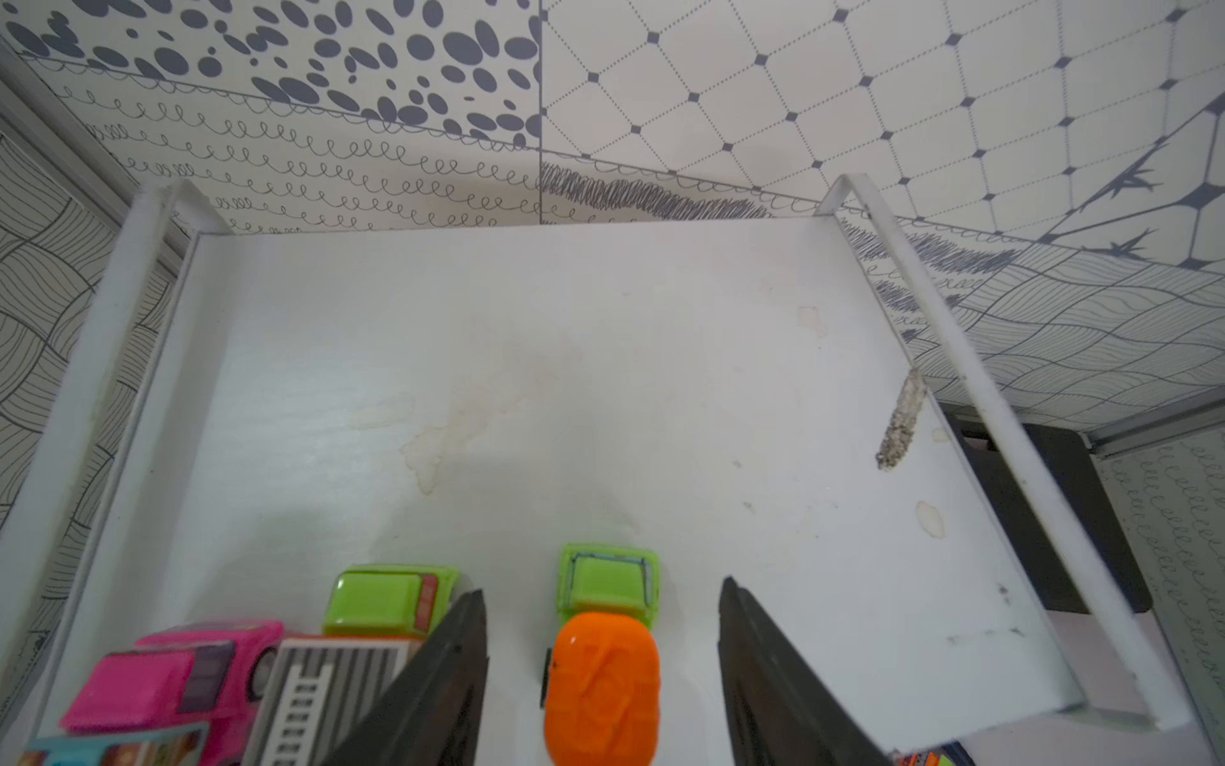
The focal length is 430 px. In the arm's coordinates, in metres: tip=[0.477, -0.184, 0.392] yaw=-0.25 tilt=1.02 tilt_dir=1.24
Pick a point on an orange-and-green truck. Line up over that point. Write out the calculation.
Orange-and-green truck: pixel (604, 664)
Going straight down, the gripper lands at: (601, 617)
Gap right in the picture ≈ 0.000 m
Gap up in the picture ≈ -0.009 m
Picture right, in the arm's axes = (cos(yaw), sin(yaw)) = (cos(-0.25), sin(-0.25)) = (0.969, -0.247)
Picture up, in the arm's axes = (-sin(yaw), cos(yaw)) = (0.247, 0.969)
Move = gap right × picture right + gap up × picture up = 0.000 × (0.969, -0.247) + (-0.009) × (0.247, 0.969) = (-0.002, -0.009) m
Goal = tip + move = (0.477, -0.184) + (-0.002, -0.009) = (0.475, -0.193) m
Distance to move = √((-0.002)² + (-0.009)²) = 0.009 m
Lined up to begin with (within 0.02 m)? 0.009 < 0.02, so yes
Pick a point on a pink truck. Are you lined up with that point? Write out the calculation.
Pink truck: pixel (167, 684)
Going straight down, the gripper lands at: (601, 617)
Gap right in the picture ≈ -0.091 m
Gap up in the picture ≈ -0.013 m
Picture right, in the arm's axes = (cos(yaw), sin(yaw)) = (cos(-0.25), sin(-0.25)) = (0.969, -0.247)
Picture up, in the arm's axes = (-sin(yaw), cos(yaw)) = (0.247, 0.969)
Move = gap right × picture right + gap up × picture up = -0.091 × (0.969, -0.247) + (-0.013) × (0.247, 0.969) = (-0.091, 0.010) m
Goal = tip + move = (0.477, -0.184) + (-0.091, 0.010) = (0.386, -0.174) m
Distance to move = √((-0.091)² + 0.010²) = 0.092 m
Lined up (within 0.02 m)? 0.092 ≥ 0.02, so no
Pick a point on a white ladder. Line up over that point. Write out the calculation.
White ladder: pixel (303, 701)
Going straight down, the gripper lands at: (601, 617)
Gap right in the picture ≈ -0.059 m
Gap up in the picture ≈ -0.015 m
Picture right, in the arm's axes = (cos(yaw), sin(yaw)) = (cos(-0.25), sin(-0.25)) = (0.969, -0.247)
Picture up, in the arm's axes = (-sin(yaw), cos(yaw)) = (0.247, 0.969)
Move = gap right × picture right + gap up × picture up = -0.059 × (0.969, -0.247) + (-0.015) × (0.247, 0.969) = (-0.061, 0.000) m
Goal = tip + move = (0.477, -0.184) + (-0.061, 0.000) = (0.416, -0.184) m
Distance to move = √((-0.061)² + 0.000²) = 0.061 m
Lined up to begin with (within 0.02 m)? 0.061 ≥ 0.02, so no
